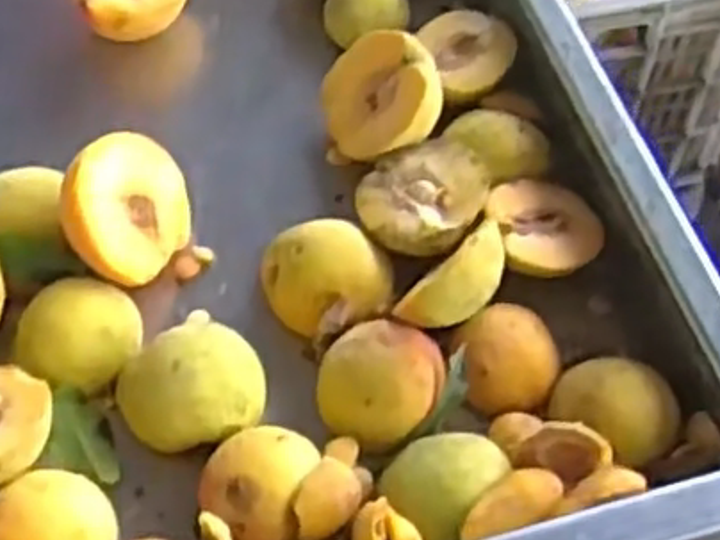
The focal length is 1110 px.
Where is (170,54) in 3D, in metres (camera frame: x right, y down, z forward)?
(-0.112, -0.127, 0.643)

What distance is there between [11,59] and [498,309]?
12.72 inches

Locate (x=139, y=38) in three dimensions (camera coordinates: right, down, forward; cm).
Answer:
(-12.7, -13.3, 62.9)

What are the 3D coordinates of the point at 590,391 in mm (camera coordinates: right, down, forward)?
(101, 52, 492)

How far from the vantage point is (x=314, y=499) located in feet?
1.531

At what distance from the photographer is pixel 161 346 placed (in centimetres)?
49.9

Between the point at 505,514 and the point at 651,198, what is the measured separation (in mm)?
161

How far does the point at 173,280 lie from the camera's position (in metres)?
0.559

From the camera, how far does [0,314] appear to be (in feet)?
1.703

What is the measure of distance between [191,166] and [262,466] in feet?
0.625

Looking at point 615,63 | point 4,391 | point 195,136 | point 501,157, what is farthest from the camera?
point 615,63

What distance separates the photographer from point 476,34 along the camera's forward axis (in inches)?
23.59

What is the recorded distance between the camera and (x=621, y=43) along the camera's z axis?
93.5cm

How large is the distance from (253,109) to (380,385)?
0.202 meters

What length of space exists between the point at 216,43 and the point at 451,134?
0.169m

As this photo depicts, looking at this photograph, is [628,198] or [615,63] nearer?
[628,198]

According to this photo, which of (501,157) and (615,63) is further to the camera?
(615,63)

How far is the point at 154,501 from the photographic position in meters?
0.493

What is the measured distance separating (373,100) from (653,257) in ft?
0.546

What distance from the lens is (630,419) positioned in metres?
0.482

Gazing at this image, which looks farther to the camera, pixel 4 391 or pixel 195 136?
pixel 195 136

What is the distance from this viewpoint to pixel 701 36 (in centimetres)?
91.2

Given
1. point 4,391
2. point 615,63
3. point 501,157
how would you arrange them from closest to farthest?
point 4,391
point 501,157
point 615,63
